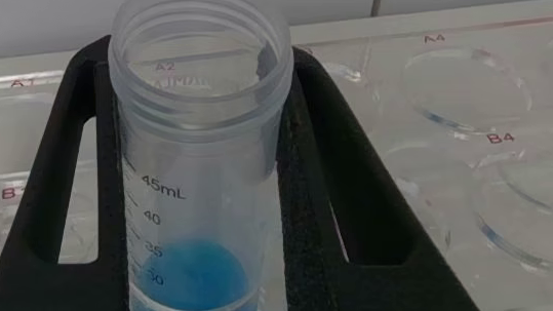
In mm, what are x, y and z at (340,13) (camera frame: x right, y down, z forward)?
(28, -66, 313)

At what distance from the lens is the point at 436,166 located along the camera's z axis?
10.03 inches

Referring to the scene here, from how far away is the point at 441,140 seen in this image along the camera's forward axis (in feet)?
0.86

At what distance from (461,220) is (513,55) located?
0.313ft

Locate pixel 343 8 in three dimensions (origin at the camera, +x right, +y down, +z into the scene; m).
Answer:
(0.029, -0.068, 0.311)

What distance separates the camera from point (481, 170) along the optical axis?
0.841 ft

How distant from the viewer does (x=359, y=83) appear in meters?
0.28

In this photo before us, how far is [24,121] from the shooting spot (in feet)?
0.84

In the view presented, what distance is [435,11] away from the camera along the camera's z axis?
321 millimetres

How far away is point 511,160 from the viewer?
0.860 feet

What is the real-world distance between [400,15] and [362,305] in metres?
0.26

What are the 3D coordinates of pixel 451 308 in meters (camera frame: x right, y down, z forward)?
(0.018, 0.016, 0.078)

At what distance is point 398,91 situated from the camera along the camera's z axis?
275 millimetres

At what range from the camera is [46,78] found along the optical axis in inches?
10.78

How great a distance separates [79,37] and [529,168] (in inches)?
7.40
